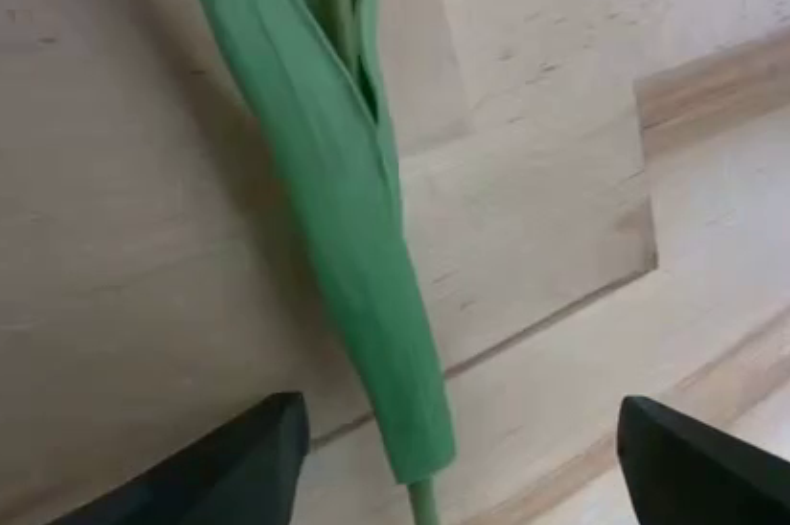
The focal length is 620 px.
- Work out how much the end effector should move sideways and vertically to point at the stem @ (422,497). (in millimetres)
= 7 to the left, then 14 down
